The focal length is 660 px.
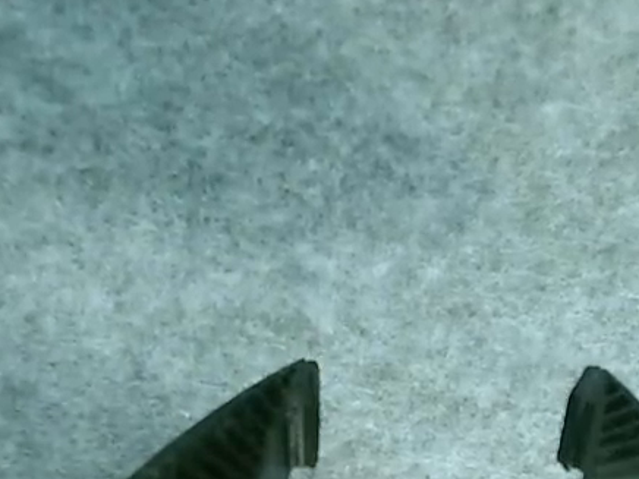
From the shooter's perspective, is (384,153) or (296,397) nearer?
(296,397)

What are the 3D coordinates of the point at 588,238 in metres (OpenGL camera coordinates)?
(0.062, 0.000, -0.148)

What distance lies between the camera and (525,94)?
0.456 ft

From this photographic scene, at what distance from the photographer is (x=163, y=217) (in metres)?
0.152

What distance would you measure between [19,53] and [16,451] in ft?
0.317

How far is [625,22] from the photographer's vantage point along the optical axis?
133 millimetres

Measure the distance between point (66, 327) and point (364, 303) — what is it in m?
0.071

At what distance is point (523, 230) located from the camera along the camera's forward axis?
0.486 feet

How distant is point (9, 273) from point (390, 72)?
9.8cm

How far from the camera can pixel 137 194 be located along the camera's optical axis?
15.1 cm

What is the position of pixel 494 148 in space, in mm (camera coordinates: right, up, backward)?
(38, 20, -143)

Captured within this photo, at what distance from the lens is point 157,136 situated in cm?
14.7

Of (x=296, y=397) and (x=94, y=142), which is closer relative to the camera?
(x=296, y=397)

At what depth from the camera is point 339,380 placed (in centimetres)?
16.0

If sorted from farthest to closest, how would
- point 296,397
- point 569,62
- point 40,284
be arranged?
point 40,284 → point 569,62 → point 296,397

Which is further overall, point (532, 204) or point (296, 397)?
point (532, 204)

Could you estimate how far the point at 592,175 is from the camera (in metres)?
0.143

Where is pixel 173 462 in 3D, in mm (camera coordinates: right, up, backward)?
(-21, -32, -96)

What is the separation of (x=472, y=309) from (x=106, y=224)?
8.7cm

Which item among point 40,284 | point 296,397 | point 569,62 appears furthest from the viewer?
point 40,284

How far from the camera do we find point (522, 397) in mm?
160

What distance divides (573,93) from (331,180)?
55 millimetres

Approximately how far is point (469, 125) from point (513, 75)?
14 millimetres
